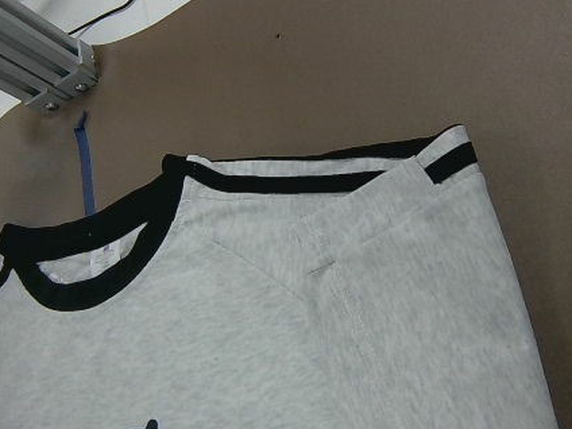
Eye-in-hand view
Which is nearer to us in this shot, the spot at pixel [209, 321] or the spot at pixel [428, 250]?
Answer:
the spot at pixel [428, 250]
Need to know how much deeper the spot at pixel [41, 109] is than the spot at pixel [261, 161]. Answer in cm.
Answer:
11.6 cm
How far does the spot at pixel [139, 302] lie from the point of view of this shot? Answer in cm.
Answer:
43.2 cm
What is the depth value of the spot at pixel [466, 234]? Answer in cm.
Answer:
32.4 cm
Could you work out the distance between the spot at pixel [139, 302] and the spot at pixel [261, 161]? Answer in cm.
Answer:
12.7 cm
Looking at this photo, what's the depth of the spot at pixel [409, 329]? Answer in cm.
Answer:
33.4 cm
